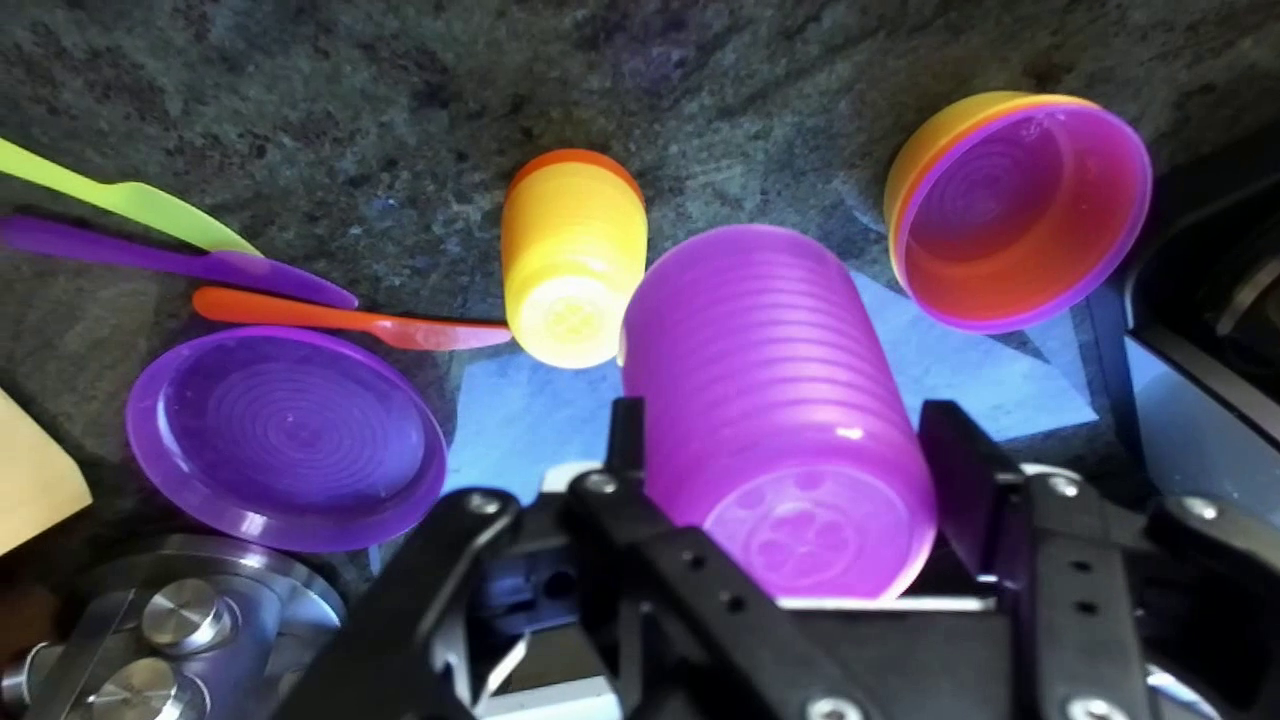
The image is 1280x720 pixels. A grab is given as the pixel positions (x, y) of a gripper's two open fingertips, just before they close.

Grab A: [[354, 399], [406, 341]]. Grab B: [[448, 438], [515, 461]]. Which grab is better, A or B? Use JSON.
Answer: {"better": "A", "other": "finger_hits_object"}

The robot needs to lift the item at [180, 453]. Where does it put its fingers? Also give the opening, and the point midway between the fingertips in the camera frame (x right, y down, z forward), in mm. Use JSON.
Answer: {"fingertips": [[368, 474], [432, 498]], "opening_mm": 46, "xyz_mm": [-167, 84, 502]}

